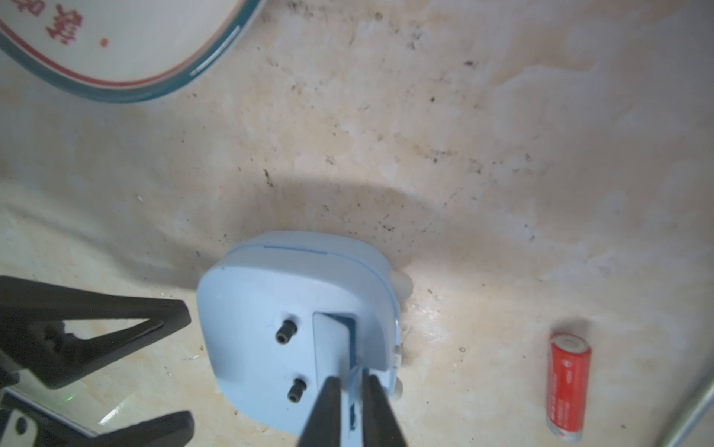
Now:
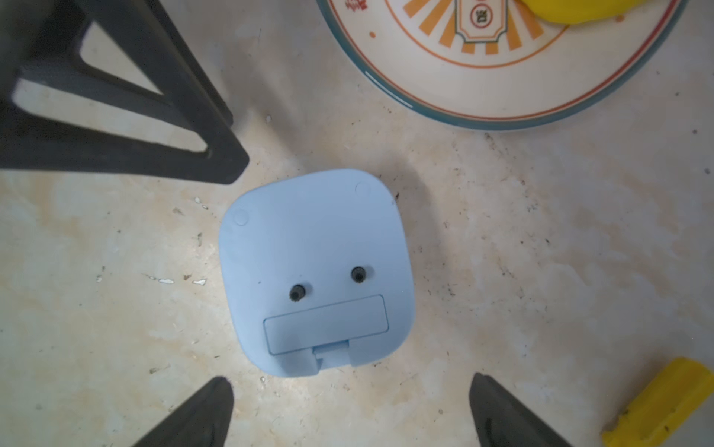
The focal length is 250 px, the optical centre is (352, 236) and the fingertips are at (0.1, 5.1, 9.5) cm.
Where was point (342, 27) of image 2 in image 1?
[83, 79]
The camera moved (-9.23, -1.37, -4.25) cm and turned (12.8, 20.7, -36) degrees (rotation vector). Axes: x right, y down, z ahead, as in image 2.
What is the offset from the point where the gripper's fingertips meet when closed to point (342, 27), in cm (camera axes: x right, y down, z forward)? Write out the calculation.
Same point in image 1: (83, 79)
Lens distortion: small
With the camera's turn undone = (83, 79) rotated by (-12.8, -20.7, 36) degrees = (90, -82)
Parallax in x = 90 - 342 = -252 px
Pixels from centre = 90 - 352 = -262 px
Depth = (focal length * move right - pixels from centre * move ahead) / parallax = (250 * (-9.23) - (-262) * (-4.25)) / (-252) = (-2307.5 - 1113.5) / (-252) = -3421 / (-252) = 13.6 cm
Right of the camera: about -0.5 cm
Down from the camera: about -10.7 cm
From the fingertips = (right, down, depth) - fingertips = (-0.5, -10.7, 13.6) - (0.1, 5.1, 9.5) = (-0.6, -15.8, 4.1) cm
Between the fingers? no
